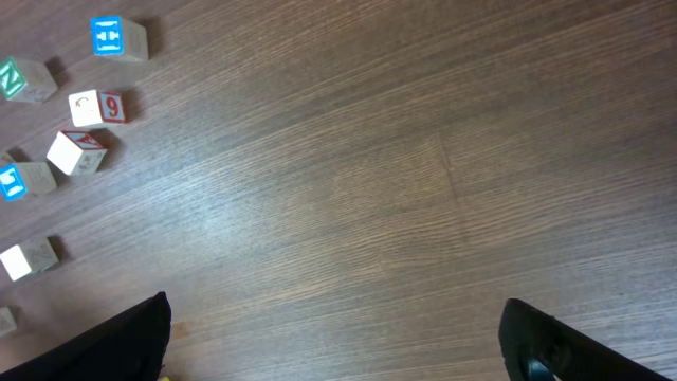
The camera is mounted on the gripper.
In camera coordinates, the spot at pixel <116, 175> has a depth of 34.0cm.
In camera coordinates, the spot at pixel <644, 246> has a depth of 25.7cm.
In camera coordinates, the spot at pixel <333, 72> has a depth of 28.4cm.
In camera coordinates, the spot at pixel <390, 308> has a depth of 30.3cm.
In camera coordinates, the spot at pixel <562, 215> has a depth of 26.5cm.
